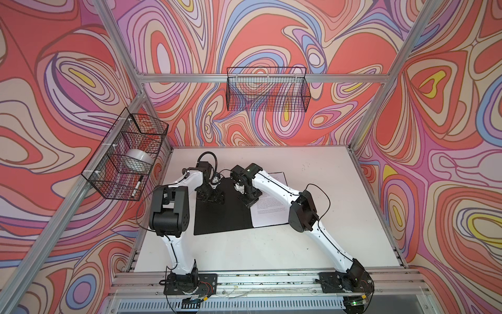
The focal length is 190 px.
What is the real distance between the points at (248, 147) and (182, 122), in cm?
42.9
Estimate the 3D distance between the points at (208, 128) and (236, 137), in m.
0.179
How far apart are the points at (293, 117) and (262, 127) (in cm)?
19.2
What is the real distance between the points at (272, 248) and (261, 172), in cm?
37.0
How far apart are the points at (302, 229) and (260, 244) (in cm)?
28.5
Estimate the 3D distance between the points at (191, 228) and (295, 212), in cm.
52.3
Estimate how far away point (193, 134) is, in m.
1.202
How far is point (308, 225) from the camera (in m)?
0.648
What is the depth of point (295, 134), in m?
1.221
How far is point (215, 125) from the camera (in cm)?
116.0
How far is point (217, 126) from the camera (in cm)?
116.5
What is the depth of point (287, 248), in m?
0.844
